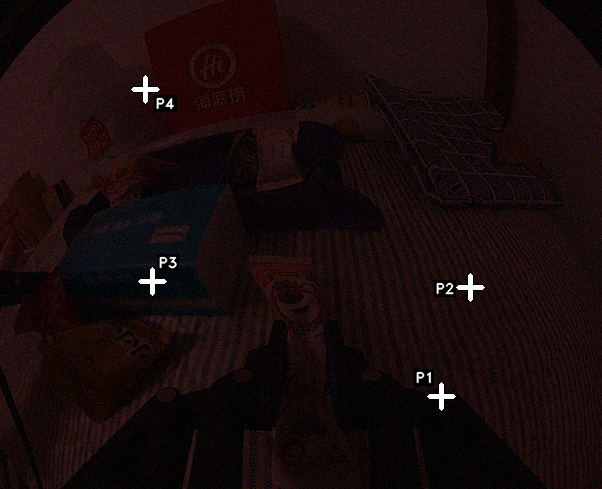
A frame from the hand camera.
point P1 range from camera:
0.059 metres
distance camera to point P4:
0.376 metres
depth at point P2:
0.155 metres
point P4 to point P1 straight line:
0.623 metres
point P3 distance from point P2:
0.218 metres
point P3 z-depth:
0.127 metres
